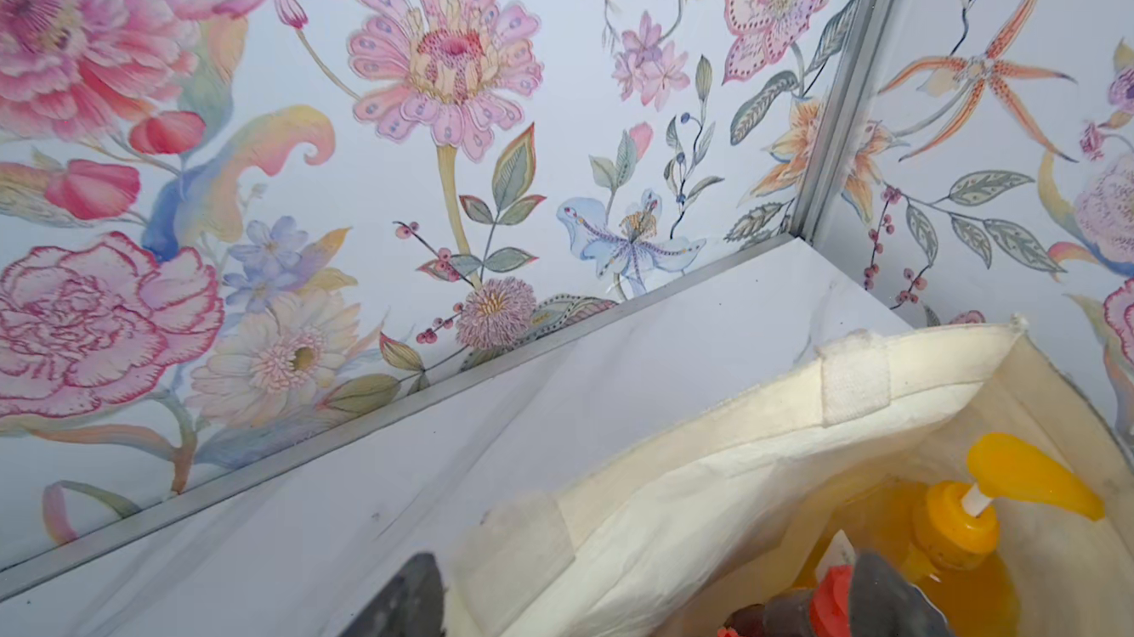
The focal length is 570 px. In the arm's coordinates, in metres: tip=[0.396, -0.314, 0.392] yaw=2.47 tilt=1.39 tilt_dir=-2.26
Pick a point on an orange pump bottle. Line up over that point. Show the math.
Orange pump bottle: pixel (963, 561)
Where the gripper would land: below the picture
Offset right in the picture ≈ 0.171 m
Offset up in the picture ≈ 0.092 m
Picture right, in the arm's axes = (cos(yaw), sin(yaw)) = (cos(2.47), sin(2.47)) = (-0.783, 0.622)
Picture up, in the arm's axes = (-sin(yaw), cos(yaw)) = (-0.622, -0.783)
Move = offset right × picture right + offset up × picture up = 0.171 × (-0.783, 0.622) + 0.092 × (-0.622, -0.783) = (-0.191, 0.034) m
New position = tip + move = (0.396, -0.314) + (-0.191, 0.034) = (0.205, -0.280) m
Distance to move = √((-0.191)² + 0.034²) = 0.194 m
Lined up already (within 0.02 m)? 0.194 ≥ 0.02, so no
